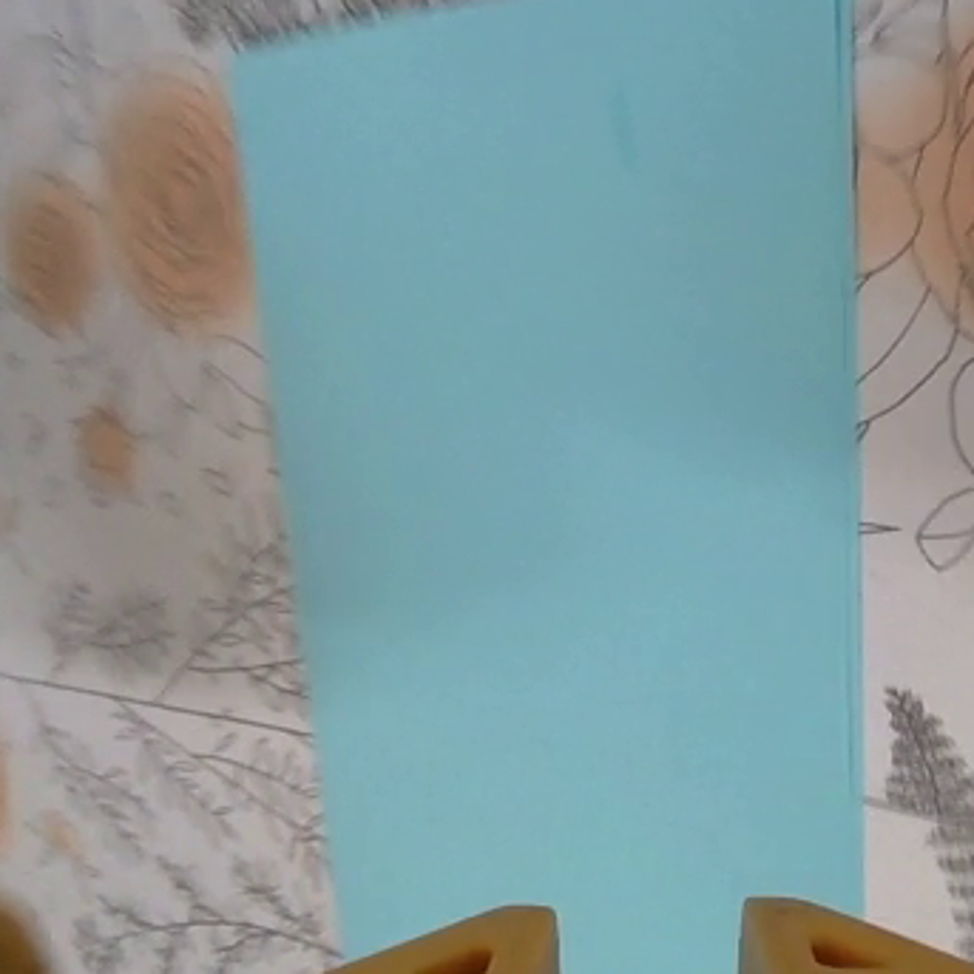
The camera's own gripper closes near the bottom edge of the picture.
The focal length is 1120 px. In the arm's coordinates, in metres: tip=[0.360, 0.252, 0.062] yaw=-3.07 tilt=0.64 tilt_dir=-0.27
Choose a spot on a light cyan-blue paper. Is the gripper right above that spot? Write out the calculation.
Light cyan-blue paper: pixel (557, 228)
Spot straight below the gripper: (897, 742)
Gap right in the picture ≈ -0.049 m
Gap up in the picture ≈ 0.061 m
Picture right, in the arm's axes = (cos(yaw), sin(yaw)) = (cos(-3.07), sin(-3.07)) = (-0.997, -0.072)
Picture up, in the arm's axes = (-sin(yaw), cos(yaw)) = (0.072, -0.997)
Move = gap right × picture right + gap up × picture up = -0.049 × (-0.997, -0.072) + 0.061 × (0.072, -0.997) = (0.053, -0.057) m
Goal = tip + move = (0.360, 0.252) + (0.053, -0.057) = (0.413, 0.195) m
Length of the move = √(0.053² + (-0.057)²) = 0.078 m
Lined up (within 0.02 m)? 0.078 ≥ 0.02, so no
